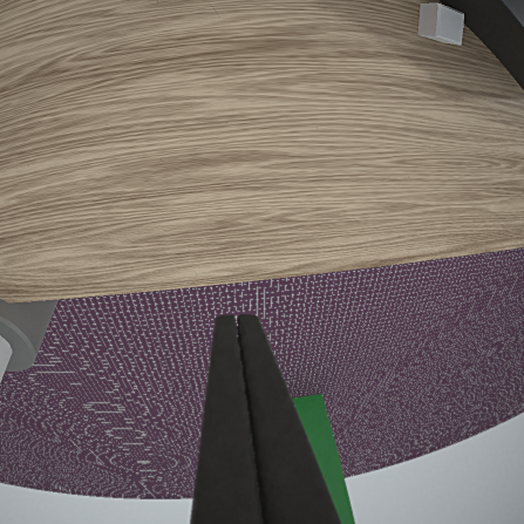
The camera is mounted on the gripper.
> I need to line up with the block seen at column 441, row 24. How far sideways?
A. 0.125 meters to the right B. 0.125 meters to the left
A
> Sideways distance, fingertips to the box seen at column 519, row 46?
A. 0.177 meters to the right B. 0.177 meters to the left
A
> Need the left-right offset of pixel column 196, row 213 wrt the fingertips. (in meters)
0.015 meters to the left
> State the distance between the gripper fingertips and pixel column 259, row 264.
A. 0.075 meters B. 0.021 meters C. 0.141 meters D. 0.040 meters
C
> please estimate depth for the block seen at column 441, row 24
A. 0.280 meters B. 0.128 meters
B
